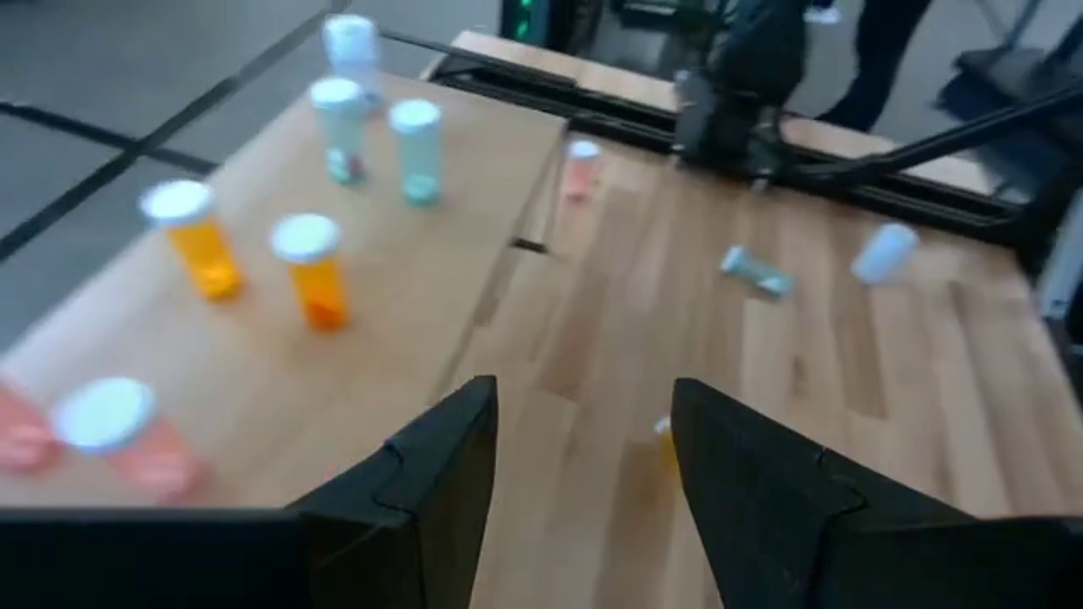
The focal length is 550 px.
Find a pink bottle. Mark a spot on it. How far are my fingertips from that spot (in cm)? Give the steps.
Where the fingertips would meet: pixel (596, 404), depth ≈ 11.0 cm
Pink bottle: pixel (110, 423), depth ≈ 17.8 cm
Ahead = object depth − fingertip depth = 17.8 − 11.0 = 6.8 cm
Right of the fingertips ≈ -15.3 cm
Down from the fingertips ≈ 1.9 cm
Total distance = √(ahead² + right² + down²) = √(6.8² + (-15.3)² + 1.9²) = 16.9 cm
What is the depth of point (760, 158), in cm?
64.7
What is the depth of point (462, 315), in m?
0.296
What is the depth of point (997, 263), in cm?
61.9
